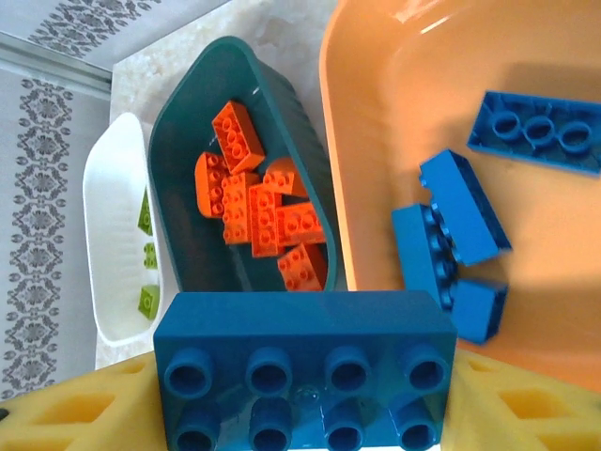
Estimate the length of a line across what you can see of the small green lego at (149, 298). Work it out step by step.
Physical span ≈ 3.9 cm
Edge pixels: (146, 317), (152, 284)
Apparent span = √((152 − 146)² + (317 − 284)²) = 34 px
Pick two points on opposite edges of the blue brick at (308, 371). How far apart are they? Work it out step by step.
Physical span ≈ 6.0 cm
Edge pixels: (158, 371), (451, 371)
Apparent span = 451 − 158 = 293 px
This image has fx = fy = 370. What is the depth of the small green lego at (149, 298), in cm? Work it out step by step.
Depth = focal length × physical span ÷ apparent span = 370 × 3.9 ÷ 34 = 42.4 cm
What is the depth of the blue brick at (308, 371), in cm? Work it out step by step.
Depth = focal length × physical span ÷ apparent span = 370 × 6.0 ÷ 293 = 7.6 cm
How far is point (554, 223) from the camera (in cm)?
19.8
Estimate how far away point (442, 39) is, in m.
0.237
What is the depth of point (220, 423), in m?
0.079
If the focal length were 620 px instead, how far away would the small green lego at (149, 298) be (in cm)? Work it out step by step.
Depth = focal length × physical span ÷ apparent span = 620 × 3.9 ÷ 34 = 71.1 cm
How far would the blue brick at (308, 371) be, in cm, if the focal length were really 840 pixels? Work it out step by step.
Depth = focal length × physical span ÷ apparent span = 840 × 6.0 ÷ 293 = 17.2 cm
